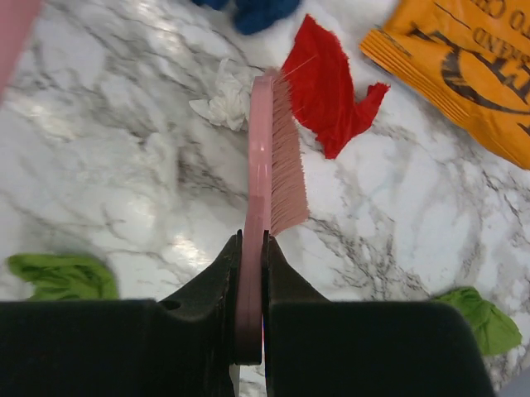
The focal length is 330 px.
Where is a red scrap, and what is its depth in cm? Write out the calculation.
Location: (315, 68)
Opposite edges: (288, 57), (365, 130)
Size in pixels = √((365 - 288)² + (130 - 57)²) = 106 px
Physical size ≈ 8.0 cm
Depth = focal length × physical size / size in pixels = 330 × 8.0 / 106 = 24.9 cm
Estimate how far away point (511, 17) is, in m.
0.239
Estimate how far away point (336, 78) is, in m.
0.242
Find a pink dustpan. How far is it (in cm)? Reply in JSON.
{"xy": [25, 16], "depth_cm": 19.4}
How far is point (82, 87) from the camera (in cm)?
21.2
